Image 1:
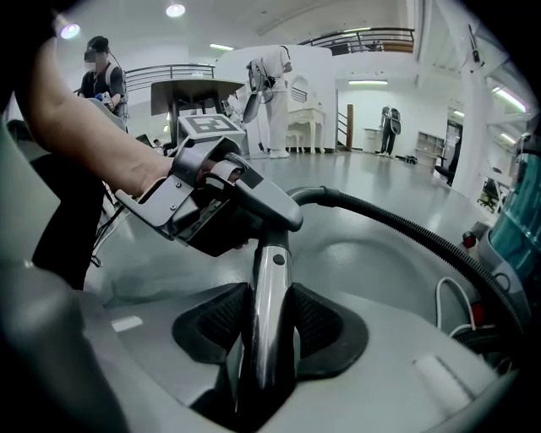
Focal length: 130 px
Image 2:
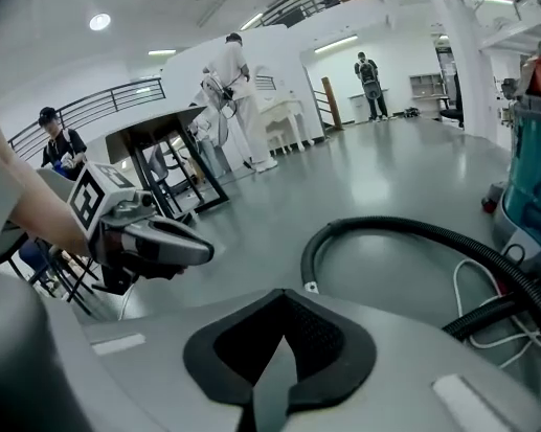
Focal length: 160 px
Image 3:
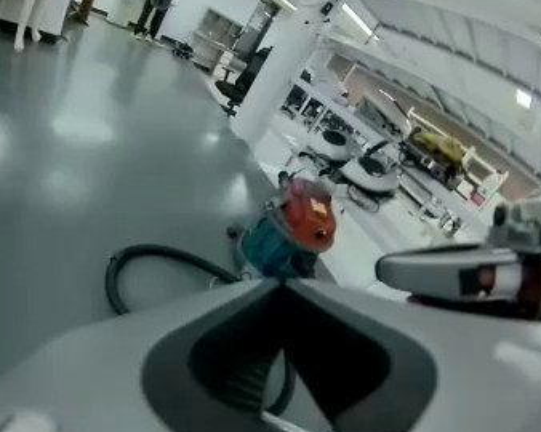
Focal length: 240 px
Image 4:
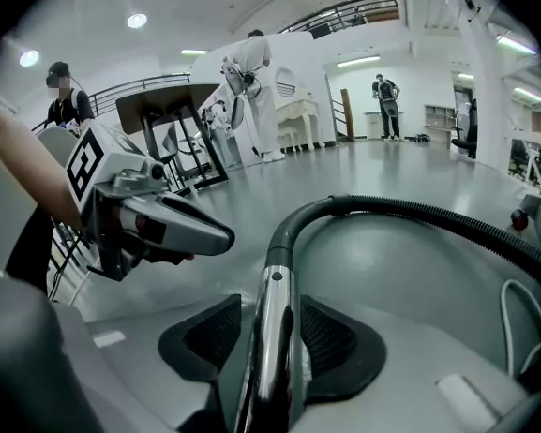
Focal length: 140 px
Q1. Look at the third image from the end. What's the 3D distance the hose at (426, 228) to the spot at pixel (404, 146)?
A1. 113.5 centimeters

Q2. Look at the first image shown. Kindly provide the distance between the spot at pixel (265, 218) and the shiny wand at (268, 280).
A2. 6.1 centimeters

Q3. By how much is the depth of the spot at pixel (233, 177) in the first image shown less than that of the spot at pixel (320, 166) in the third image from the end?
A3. 112.5 centimeters

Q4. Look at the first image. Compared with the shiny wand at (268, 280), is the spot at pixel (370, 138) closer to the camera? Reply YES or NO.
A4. NO

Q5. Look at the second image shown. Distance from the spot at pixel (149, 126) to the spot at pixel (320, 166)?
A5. 126.6 centimeters

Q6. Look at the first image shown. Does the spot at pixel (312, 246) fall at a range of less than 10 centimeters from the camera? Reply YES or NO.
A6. NO

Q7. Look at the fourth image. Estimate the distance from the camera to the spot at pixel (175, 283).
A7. 23.9 centimeters

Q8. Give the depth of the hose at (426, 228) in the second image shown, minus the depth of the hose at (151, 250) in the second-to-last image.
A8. -58.3 centimeters

